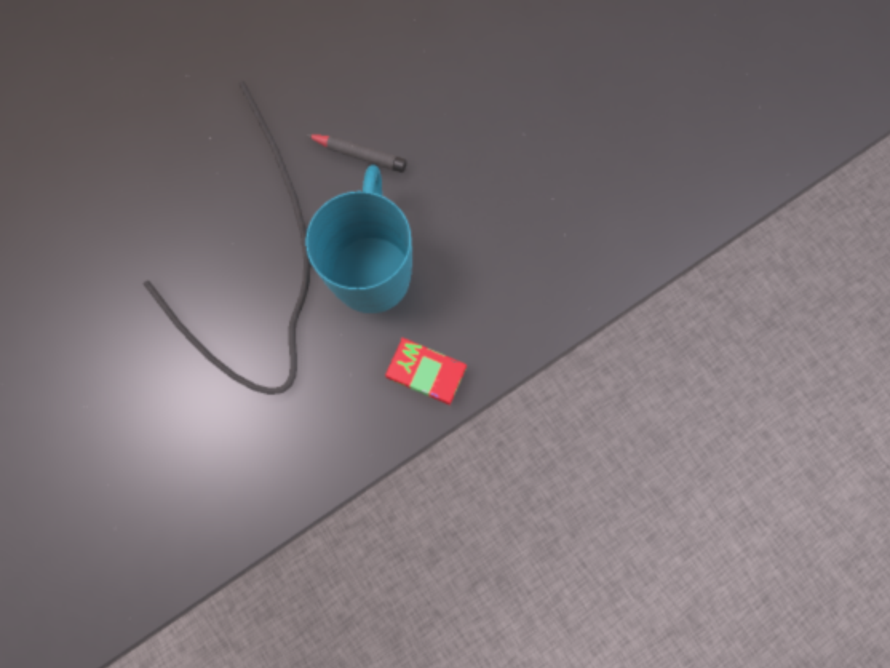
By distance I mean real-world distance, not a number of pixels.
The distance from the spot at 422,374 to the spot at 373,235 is 14.2 centimetres.
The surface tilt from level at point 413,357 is 0 degrees.
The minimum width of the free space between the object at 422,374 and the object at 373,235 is 3.2 centimetres.
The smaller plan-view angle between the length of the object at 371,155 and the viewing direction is 70 degrees.
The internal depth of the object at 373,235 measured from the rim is 7.7 centimetres.
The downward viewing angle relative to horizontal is 75 degrees.
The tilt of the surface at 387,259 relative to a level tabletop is 0 degrees.
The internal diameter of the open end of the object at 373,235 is 8.2 centimetres.
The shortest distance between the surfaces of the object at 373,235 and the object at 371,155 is 3.8 centimetres.
